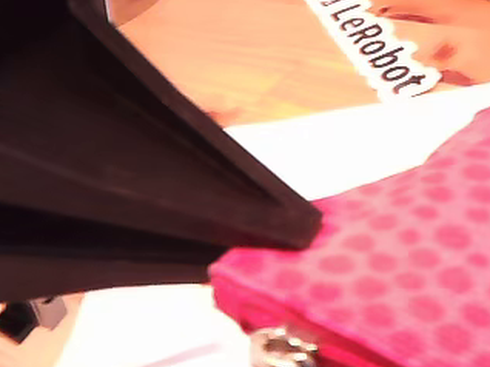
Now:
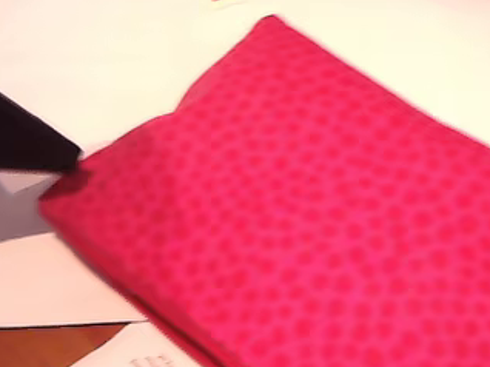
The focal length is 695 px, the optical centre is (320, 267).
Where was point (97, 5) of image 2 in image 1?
[268, 125]
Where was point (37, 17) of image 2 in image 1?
hidden
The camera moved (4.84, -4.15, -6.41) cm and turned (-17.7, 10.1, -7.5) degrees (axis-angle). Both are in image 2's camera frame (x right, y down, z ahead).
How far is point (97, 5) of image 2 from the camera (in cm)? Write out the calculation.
Match in image 1: (268, 125)
Lens distortion: small
Without the rotation = (268, 125) rotated by (17.7, -10.1, 7.5) degrees = (164, -146)
Parallax in y = -146 - 5 = -151 px
Pixels from centre = -146 - 267 = -413 px
Depth = (focal length * move down - pixels from centre * move ahead) / parallax = (695 * (-4.15) - (-413) * (-6.41)) / (-151) = (-2884.25 - 2647.33) / (-151) = -5531.58 / (-151) = 36.6 cm
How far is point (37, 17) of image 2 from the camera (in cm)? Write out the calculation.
Match in image 1: hidden, so can't triangulate
Estimated depth ≈ 35.8 cm
